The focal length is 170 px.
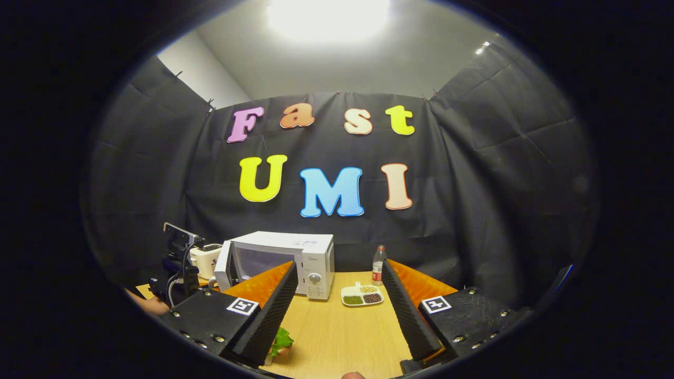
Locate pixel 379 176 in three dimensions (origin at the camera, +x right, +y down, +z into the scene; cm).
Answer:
(23.6, -11.0, 96.7)

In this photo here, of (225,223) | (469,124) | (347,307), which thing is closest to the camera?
(347,307)

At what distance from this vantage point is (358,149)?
3.281ft

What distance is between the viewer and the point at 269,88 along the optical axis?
2.125m

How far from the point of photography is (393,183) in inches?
37.60

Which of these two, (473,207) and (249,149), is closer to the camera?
(473,207)

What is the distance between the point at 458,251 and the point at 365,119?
3.736 ft

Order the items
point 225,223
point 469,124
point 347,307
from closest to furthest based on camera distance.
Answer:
point 347,307 → point 469,124 → point 225,223

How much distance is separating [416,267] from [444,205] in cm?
44.9

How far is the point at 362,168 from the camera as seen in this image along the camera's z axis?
0.976m

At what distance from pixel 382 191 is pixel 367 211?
0.152 metres

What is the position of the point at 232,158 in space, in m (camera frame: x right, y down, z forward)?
(-0.725, -0.269, 0.966)

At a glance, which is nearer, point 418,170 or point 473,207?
point 473,207

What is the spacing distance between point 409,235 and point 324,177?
0.618m

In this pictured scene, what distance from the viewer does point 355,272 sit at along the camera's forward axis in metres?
0.799

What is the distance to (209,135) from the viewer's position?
995 millimetres

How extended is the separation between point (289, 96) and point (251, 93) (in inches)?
75.32

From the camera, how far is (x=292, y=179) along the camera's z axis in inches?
37.53

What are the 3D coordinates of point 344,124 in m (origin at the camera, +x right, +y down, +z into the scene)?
(0.031, -0.511, 1.031)

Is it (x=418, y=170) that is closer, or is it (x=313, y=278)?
(x=313, y=278)

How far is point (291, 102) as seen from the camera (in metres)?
1.064

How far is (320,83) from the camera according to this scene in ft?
7.172

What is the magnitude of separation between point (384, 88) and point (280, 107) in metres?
2.107
